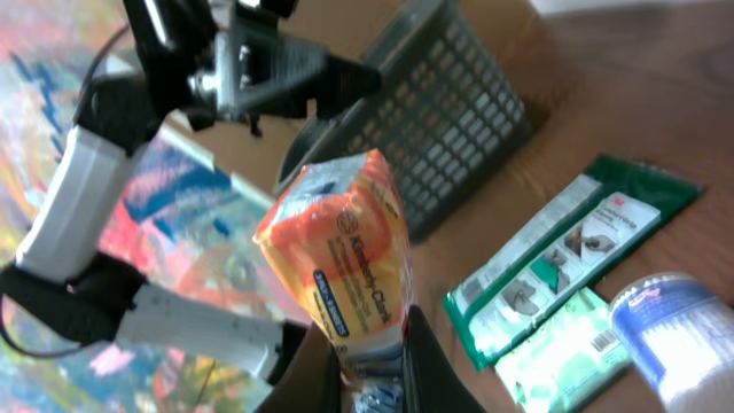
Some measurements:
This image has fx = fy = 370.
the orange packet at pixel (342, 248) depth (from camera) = 7.0 cm
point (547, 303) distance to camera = 41.1 cm
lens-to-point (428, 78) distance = 55.2 cm
